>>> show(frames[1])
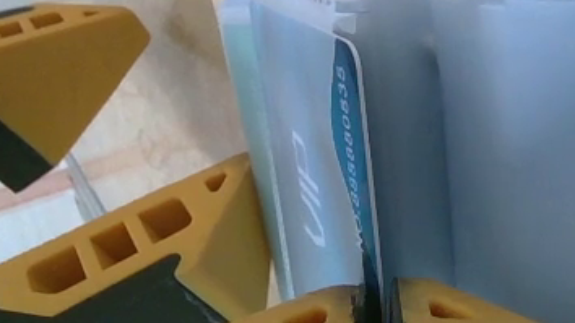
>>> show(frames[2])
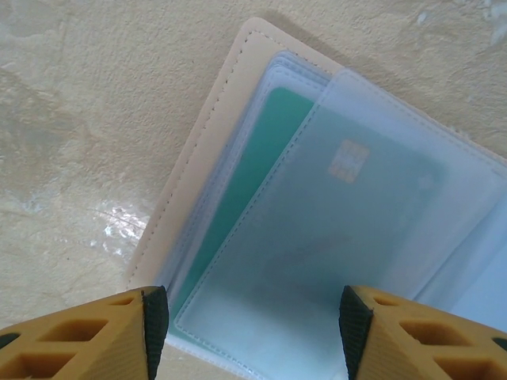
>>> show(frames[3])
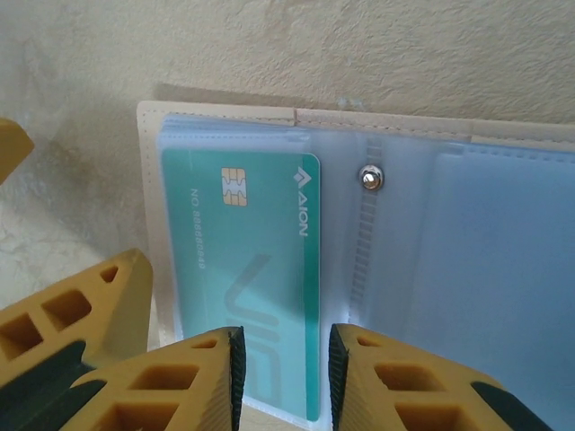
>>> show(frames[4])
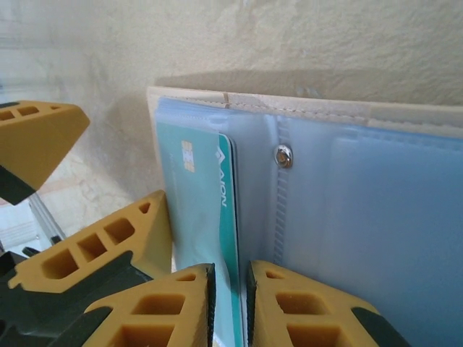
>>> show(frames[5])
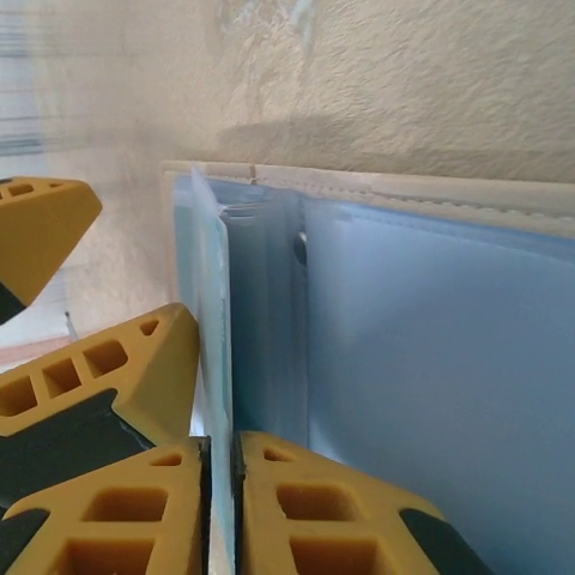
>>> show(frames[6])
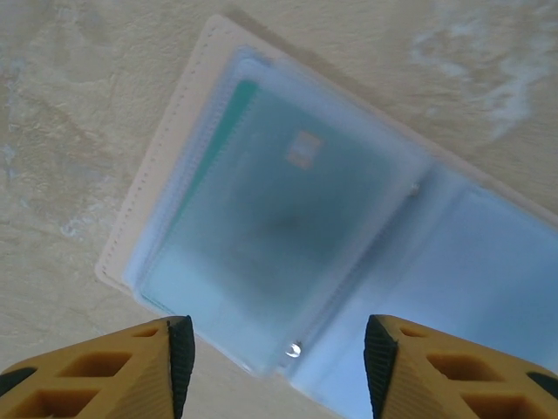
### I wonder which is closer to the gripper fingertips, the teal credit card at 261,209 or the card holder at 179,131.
The teal credit card.

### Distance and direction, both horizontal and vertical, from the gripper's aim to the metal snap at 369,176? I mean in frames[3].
2.1 centimeters right, then 4.0 centimeters up.

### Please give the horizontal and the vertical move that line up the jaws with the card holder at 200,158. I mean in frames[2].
1.8 centimeters left, then 3.5 centimeters up.

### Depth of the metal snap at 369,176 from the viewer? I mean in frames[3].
9.1 centimeters.

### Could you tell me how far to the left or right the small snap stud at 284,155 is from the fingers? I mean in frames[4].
1.5 centimeters right.

